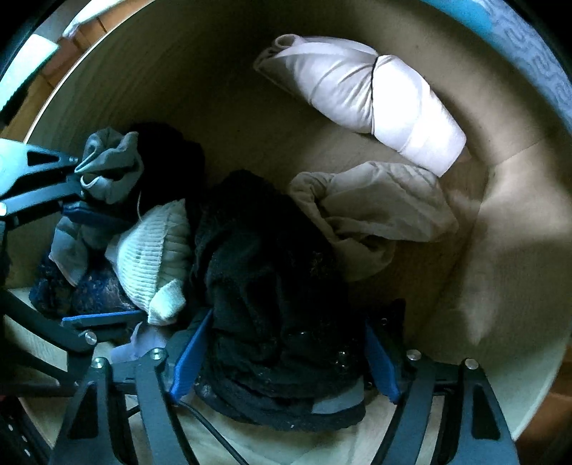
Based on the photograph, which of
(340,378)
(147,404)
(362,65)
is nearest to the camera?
(147,404)

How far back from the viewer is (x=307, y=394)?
3.40 inches

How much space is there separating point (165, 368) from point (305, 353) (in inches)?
2.29

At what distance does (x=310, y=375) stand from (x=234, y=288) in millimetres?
53

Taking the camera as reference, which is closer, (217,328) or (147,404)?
(147,404)

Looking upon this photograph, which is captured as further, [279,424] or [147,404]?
[279,424]

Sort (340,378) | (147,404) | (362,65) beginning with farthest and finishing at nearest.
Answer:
(362,65)
(340,378)
(147,404)

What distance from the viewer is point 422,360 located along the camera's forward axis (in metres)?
0.064

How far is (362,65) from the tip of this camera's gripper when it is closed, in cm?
20.9

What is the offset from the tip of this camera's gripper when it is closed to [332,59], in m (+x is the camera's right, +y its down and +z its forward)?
(0.042, -0.204, 0.013)

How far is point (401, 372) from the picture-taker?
63mm

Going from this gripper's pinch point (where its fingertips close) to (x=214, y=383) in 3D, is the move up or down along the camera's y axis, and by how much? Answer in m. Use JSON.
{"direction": "down", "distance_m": 0.038}

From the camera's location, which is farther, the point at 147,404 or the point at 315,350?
the point at 315,350

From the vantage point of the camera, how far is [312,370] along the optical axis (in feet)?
0.286

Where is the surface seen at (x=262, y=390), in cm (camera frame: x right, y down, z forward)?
(-1.0, 6.7, 8.8)

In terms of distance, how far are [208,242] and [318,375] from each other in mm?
82

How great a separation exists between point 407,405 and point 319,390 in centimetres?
4.9

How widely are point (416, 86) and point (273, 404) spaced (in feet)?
0.823

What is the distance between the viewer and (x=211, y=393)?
0.103 meters

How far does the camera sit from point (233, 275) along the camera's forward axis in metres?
0.097

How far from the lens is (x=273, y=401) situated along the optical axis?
0.290 ft

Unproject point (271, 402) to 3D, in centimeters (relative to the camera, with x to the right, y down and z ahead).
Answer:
(-0.7, 7.5, 8.8)

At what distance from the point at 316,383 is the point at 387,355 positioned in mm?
36

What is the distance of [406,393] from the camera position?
53mm

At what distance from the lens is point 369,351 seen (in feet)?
0.296

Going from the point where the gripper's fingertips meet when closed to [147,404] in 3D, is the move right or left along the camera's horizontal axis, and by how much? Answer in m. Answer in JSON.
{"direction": "left", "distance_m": 0.043}

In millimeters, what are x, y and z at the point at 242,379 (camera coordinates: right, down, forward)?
(-20, 64, 92)
